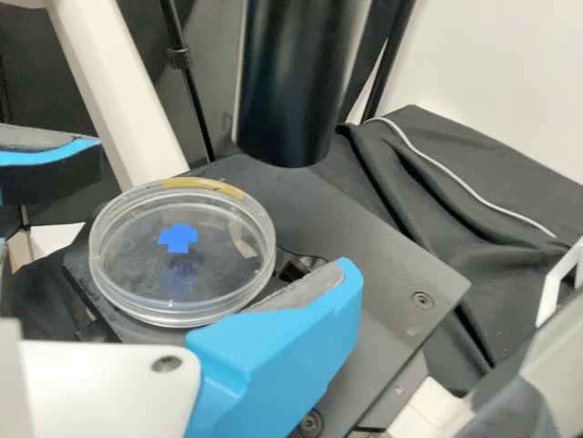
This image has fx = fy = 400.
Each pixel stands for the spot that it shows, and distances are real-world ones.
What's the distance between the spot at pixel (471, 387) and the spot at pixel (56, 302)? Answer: They're about 41.5 cm apart.
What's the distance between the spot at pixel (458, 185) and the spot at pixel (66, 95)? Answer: They're about 76.0 cm apart.
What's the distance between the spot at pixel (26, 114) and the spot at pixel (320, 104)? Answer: They're about 81.1 cm apart.
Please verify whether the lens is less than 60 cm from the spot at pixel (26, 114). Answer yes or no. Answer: no
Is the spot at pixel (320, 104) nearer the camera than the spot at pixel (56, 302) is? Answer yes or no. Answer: yes
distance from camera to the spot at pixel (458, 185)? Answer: Estimated at 69.7 cm.
